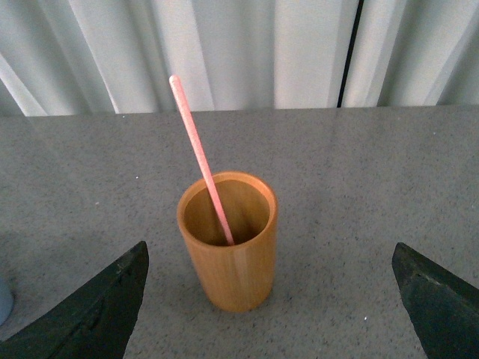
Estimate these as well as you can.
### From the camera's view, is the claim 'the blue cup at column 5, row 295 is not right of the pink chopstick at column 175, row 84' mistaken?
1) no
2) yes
1

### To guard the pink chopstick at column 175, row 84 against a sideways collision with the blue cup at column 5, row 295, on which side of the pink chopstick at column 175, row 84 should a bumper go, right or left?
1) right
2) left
2

